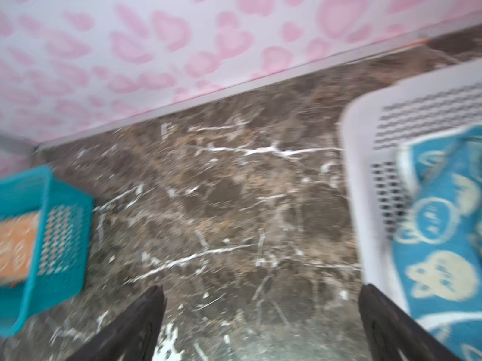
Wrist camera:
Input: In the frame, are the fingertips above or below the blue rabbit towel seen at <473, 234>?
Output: below
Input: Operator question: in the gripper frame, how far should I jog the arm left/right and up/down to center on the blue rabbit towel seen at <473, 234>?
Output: right by 0.24 m and down by 0.06 m
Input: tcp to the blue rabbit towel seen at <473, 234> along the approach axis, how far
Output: 0.11 m
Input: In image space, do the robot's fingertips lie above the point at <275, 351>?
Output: yes
